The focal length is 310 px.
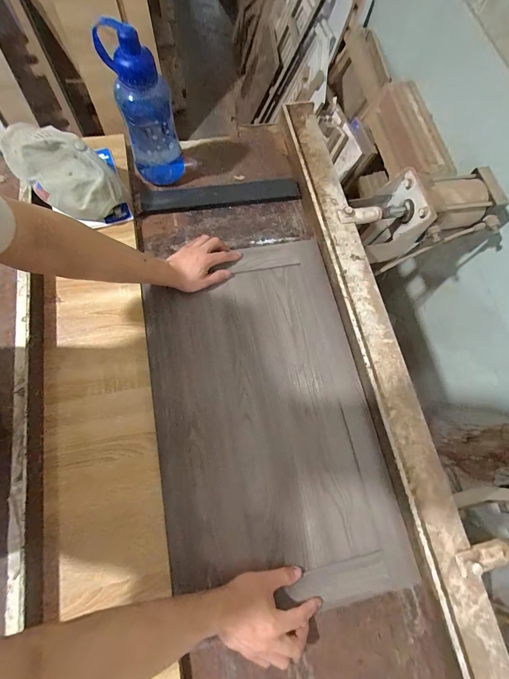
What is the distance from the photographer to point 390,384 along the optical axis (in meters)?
0.574

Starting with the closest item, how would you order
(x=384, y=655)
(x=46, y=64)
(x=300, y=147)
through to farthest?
(x=384, y=655) < (x=300, y=147) < (x=46, y=64)

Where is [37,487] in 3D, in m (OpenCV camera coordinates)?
(-0.323, 0.220, 0.456)

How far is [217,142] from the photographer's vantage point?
74.1cm

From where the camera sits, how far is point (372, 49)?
3.276ft

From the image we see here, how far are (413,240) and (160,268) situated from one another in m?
0.576

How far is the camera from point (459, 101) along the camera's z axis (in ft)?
3.279

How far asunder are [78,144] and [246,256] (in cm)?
36.4

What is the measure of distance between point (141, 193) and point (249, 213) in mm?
247

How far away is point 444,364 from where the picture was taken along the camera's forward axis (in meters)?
1.053

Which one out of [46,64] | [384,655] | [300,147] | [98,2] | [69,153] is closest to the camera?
[384,655]

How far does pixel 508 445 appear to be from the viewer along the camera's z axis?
83.7 centimetres

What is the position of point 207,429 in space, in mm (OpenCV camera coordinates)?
(-84, 162, 552)

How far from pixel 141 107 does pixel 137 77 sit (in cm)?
5.5

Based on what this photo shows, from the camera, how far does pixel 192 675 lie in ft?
1.436

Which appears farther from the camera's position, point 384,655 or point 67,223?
point 384,655

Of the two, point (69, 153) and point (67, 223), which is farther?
point (69, 153)

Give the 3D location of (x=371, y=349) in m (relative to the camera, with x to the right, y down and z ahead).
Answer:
(0.228, 0.020, 0.598)

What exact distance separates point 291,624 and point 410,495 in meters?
0.262

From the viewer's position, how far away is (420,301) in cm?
112.2

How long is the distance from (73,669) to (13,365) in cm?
45.5

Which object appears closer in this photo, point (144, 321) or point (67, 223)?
point (67, 223)

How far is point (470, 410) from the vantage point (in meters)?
0.957
